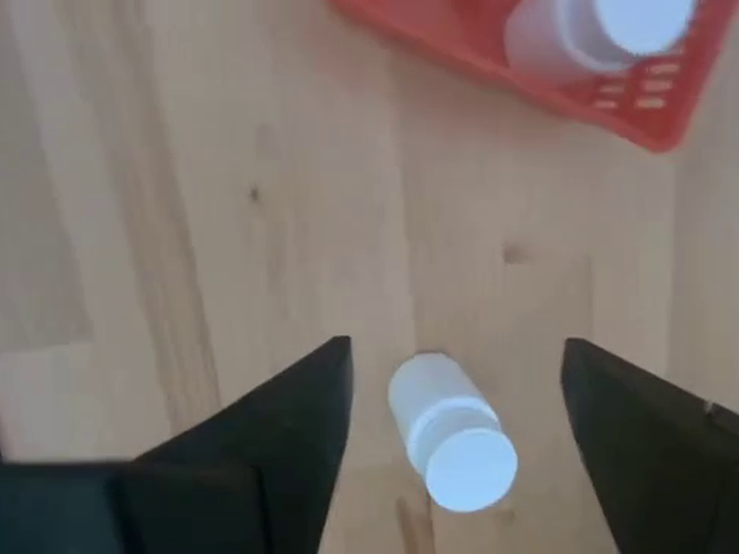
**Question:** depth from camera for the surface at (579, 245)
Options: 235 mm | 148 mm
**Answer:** 235 mm

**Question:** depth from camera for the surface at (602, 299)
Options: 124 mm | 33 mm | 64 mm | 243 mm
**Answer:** 243 mm

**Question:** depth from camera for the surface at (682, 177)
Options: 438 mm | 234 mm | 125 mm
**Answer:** 234 mm

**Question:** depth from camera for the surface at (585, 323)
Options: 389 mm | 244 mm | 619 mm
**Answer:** 244 mm

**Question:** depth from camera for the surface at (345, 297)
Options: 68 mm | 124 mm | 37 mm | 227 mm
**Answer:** 227 mm

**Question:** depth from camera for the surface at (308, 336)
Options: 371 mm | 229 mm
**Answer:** 229 mm

